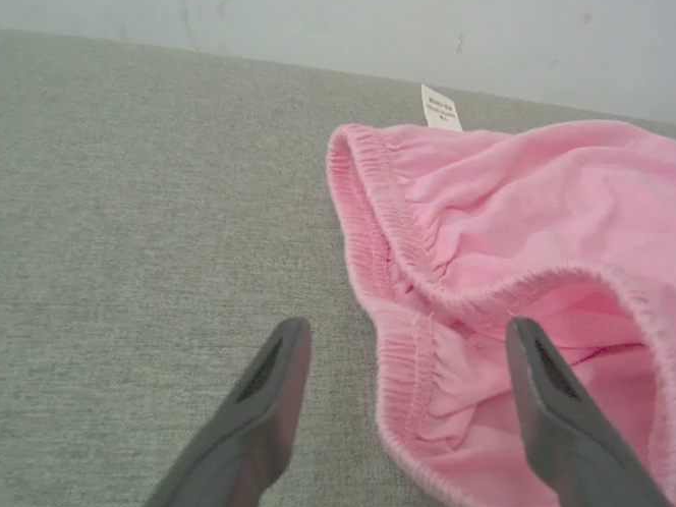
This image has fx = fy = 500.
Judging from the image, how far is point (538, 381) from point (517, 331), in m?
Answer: I get 0.014 m.
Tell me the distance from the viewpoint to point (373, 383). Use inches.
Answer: 6.5 in or so.
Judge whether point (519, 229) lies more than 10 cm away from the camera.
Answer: yes
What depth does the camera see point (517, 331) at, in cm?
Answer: It's 9.2 cm away.
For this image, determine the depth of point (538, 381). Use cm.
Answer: About 7.9 cm from the camera.
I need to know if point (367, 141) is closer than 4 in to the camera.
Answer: no
